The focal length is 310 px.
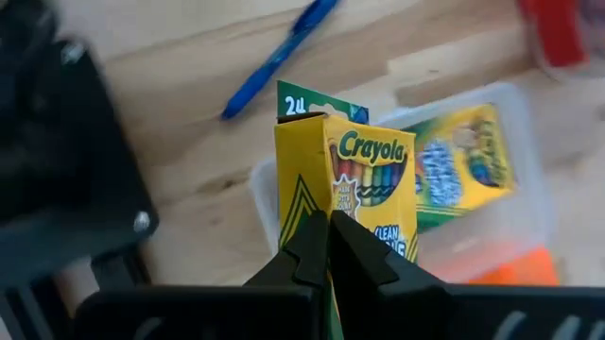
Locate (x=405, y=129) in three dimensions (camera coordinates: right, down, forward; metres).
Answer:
(0.079, -0.033, 0.239)

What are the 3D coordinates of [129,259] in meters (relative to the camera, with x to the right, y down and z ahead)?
(-0.111, 0.055, 0.191)

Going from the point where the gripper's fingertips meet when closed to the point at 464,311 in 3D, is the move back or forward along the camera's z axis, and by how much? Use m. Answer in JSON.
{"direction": "back", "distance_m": 0.074}

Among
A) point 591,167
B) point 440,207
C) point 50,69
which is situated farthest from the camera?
point 591,167

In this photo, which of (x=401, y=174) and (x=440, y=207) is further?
(x=440, y=207)

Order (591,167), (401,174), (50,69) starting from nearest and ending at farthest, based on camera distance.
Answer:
(401,174), (50,69), (591,167)

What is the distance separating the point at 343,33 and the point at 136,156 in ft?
0.570

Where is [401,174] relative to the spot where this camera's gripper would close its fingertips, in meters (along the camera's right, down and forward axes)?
(0.033, -0.018, 0.028)

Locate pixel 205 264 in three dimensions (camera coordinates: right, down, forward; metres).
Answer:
(-0.069, 0.065, 0.213)

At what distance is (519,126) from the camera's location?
0.281 metres

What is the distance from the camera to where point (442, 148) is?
241 mm

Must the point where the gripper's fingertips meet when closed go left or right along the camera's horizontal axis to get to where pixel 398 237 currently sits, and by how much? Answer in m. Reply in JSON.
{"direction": "right", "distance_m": 0.031}

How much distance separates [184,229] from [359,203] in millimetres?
141

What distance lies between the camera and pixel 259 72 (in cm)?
21.3

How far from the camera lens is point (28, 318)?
17.4cm

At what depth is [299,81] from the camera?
0.228 m

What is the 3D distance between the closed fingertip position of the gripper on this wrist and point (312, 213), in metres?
0.012

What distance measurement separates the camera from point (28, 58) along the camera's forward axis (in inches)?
6.76

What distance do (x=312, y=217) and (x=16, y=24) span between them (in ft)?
0.675

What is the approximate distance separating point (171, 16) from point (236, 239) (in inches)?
6.22

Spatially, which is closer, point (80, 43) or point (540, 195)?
point (80, 43)

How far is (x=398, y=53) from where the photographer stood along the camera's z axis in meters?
0.246

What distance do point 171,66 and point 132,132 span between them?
0.168 ft

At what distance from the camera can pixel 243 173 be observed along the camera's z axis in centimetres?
22.1

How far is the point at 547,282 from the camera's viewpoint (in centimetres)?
30.0

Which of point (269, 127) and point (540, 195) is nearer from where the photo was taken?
point (269, 127)

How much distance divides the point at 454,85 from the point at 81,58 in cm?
27.4
